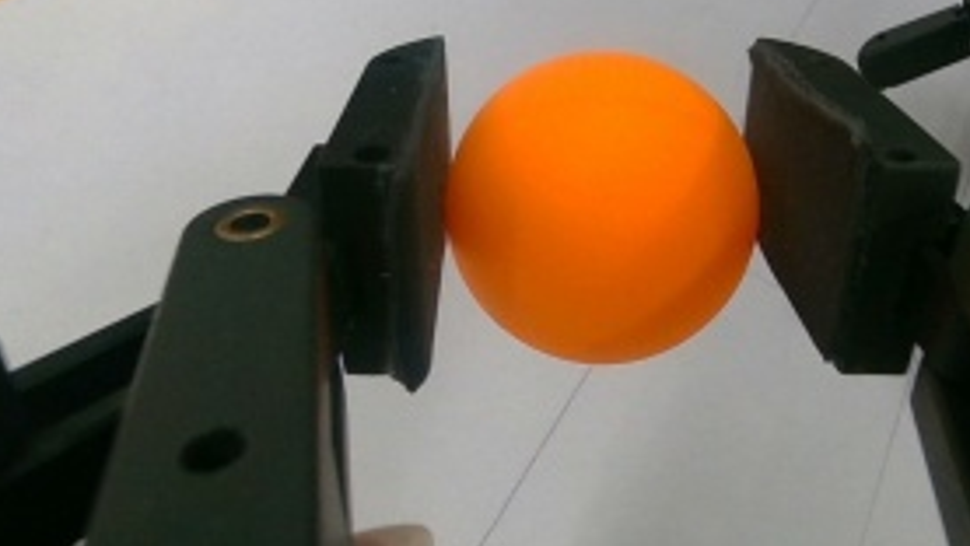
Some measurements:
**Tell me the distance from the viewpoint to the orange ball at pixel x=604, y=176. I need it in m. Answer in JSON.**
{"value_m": 0.099}

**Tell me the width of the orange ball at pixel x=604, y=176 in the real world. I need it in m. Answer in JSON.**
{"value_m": 0.044}

